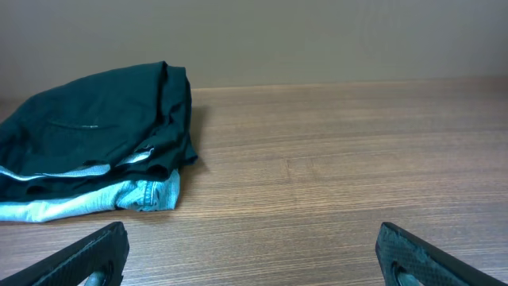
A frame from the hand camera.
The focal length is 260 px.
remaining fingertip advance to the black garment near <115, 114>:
29.4 cm
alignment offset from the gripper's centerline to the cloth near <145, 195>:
Left 12.3 cm and down 10.8 cm
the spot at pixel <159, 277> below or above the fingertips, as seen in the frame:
Below
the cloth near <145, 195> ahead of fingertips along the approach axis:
16.3 cm
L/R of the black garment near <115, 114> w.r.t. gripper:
Left
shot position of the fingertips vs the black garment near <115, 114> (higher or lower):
Lower
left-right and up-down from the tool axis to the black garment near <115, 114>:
Left 21.0 cm and down 5.9 cm
